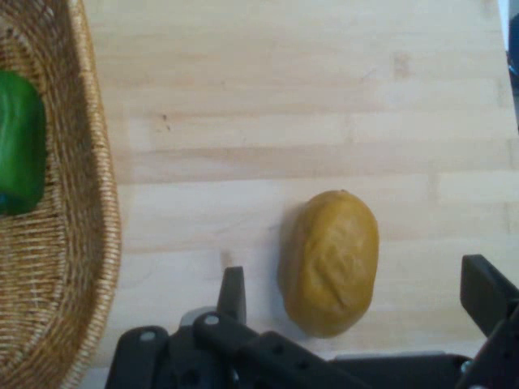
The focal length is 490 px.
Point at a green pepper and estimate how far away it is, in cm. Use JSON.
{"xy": [22, 109], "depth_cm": 28.3}
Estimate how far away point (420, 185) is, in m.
0.36
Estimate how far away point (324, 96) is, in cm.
36.2
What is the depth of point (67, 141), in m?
0.32
